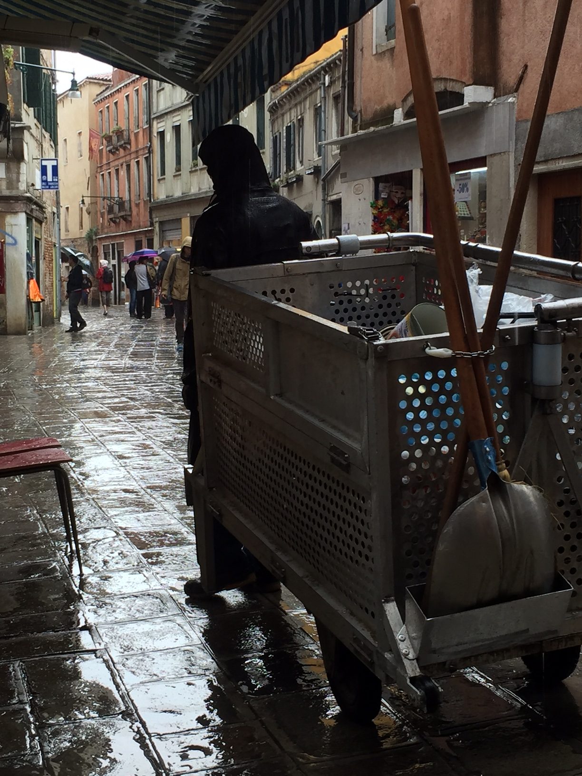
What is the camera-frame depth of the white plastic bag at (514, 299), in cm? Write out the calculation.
Edge pixels: (470, 296), (554, 296)
True span parallel to the image plane ~ 27.8 cm
Span in the image = 554 - 470 = 84 px
Focal length ~ 1000 px
Depth = focal length * true span / span in the image = 1000 * 27.8 / 84 = 331.0 cm
